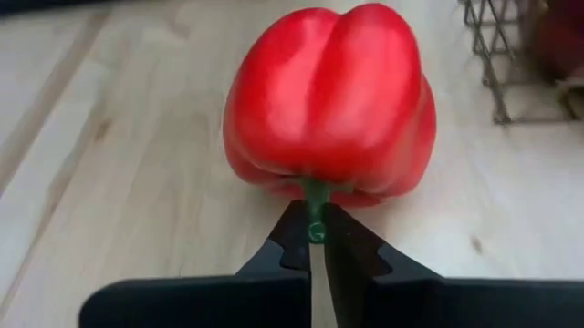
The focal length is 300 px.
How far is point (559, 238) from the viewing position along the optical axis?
12.0 cm

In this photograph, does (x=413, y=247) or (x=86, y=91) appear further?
(x=86, y=91)

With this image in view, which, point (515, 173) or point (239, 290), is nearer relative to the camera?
point (239, 290)

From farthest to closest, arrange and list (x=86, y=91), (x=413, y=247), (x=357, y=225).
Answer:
(x=86, y=91) → (x=413, y=247) → (x=357, y=225)

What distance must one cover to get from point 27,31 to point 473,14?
0.40 m

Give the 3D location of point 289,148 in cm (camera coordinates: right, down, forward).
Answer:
(-0.1, -0.5, 9.0)

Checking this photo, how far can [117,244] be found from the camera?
15.5 centimetres

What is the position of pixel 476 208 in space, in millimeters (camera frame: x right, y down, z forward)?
(82, 19, 132)

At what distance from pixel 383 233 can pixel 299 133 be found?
71mm

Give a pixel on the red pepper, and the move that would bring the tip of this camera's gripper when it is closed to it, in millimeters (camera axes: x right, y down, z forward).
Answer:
(330, 104), offset (1, -37, -20)

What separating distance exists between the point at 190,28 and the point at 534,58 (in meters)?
0.24

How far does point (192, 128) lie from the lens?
0.613 ft

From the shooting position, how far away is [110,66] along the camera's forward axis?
23.8cm

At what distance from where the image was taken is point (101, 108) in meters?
0.21

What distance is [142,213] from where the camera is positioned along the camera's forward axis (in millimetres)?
162

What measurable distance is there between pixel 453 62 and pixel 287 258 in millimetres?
169

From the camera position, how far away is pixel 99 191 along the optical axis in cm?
17.5

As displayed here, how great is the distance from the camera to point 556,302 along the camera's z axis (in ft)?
0.12
